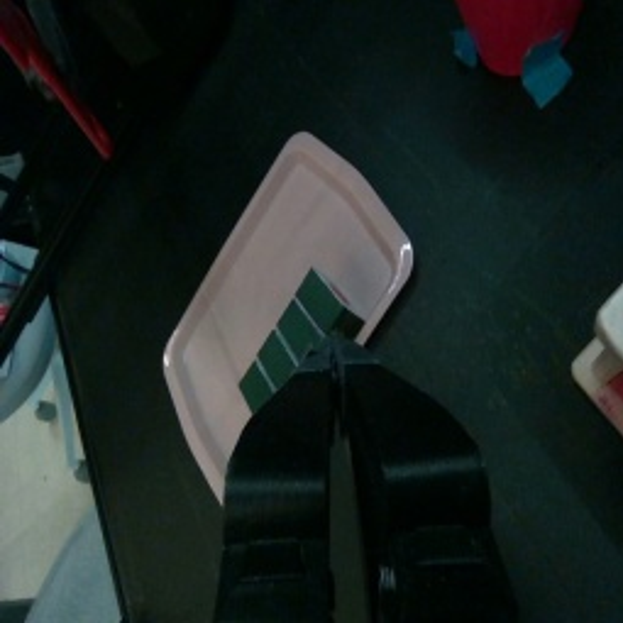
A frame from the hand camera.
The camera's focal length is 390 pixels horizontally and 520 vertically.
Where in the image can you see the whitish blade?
I can't see the whitish blade here.

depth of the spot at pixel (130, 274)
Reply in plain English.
The camera is 438 mm from the spot at pixel (130, 274).

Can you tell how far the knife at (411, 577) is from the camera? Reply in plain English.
The camera can't see the knife from here.

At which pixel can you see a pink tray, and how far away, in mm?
(269, 243), 341 mm

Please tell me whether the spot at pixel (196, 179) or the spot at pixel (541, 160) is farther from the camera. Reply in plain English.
That's the spot at pixel (196, 179).

